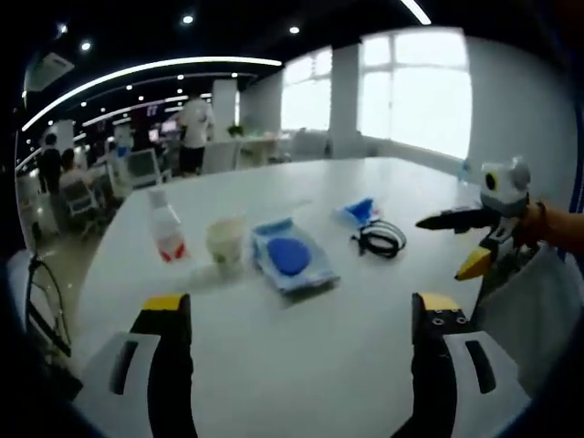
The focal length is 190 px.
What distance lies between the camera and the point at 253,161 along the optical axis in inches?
161.58

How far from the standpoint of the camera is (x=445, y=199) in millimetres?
745

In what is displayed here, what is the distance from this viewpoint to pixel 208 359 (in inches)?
6.75

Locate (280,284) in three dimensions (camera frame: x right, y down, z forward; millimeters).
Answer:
(-30, 112, 295)

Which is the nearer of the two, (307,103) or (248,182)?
(248,182)

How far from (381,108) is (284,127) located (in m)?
2.700

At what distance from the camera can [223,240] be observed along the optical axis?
12.64 inches

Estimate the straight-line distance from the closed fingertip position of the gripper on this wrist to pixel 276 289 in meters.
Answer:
0.190

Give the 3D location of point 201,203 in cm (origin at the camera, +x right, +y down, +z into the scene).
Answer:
(-33.8, -3.8, 60.6)

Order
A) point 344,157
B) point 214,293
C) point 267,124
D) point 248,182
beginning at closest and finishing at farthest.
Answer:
point 214,293, point 248,182, point 344,157, point 267,124

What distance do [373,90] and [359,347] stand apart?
3.036 metres

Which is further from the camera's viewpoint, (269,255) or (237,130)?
(237,130)

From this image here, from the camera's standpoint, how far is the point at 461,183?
112.4cm

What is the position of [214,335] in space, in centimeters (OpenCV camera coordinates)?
(-11.5, 16.4, 20.7)

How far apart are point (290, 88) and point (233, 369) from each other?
4789 millimetres

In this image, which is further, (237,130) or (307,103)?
(307,103)

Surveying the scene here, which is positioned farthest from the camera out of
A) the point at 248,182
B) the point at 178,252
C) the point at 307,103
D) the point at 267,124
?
the point at 267,124

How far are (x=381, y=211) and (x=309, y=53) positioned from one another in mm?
4122

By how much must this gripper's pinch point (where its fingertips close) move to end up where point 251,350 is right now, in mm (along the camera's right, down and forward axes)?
(-58, 122, 70)

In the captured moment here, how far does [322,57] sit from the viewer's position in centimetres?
281.5

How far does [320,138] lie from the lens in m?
2.662

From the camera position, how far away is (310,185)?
0.795 m

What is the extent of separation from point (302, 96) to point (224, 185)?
12.183 ft

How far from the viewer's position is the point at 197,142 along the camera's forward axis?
6.910 ft

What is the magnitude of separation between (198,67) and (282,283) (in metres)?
5.616

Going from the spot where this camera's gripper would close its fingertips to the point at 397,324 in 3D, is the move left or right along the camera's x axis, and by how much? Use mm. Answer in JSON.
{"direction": "right", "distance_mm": 147}

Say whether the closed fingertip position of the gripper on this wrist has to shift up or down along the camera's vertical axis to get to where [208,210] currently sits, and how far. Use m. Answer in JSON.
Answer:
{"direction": "up", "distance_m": 0.062}
